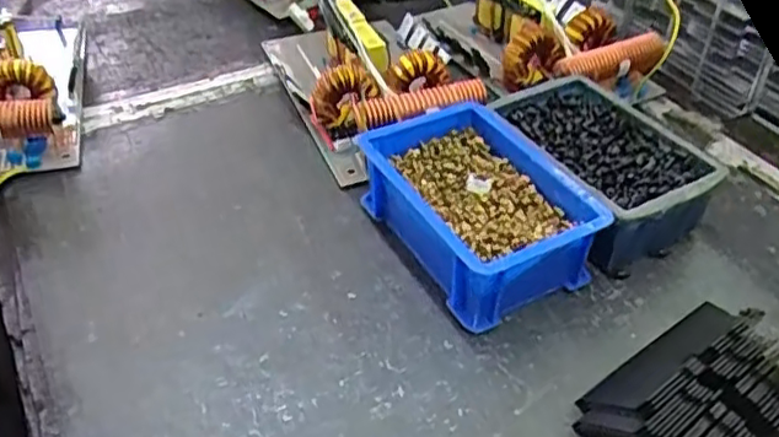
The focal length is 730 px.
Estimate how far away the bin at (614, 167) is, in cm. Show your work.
Edges: (552, 80), (667, 254)
Actual size ≈ 14.4 cm
Size in pixels = √((667 - 552)² + (254 - 80)²) = 209 px
Distance from the camera = focal length · actual size / size in pixels = 730 · 14.4 / 209 = 50.3 cm
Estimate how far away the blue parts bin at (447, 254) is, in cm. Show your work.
Edges: (428, 113), (576, 289)
Actual size ≈ 14.8 cm
Size in pixels = √((576 - 428)² + (289 - 113)²) = 230 px
Distance from the camera = focal length · actual size / size in pixels = 730 · 14.8 / 230 = 47.0 cm
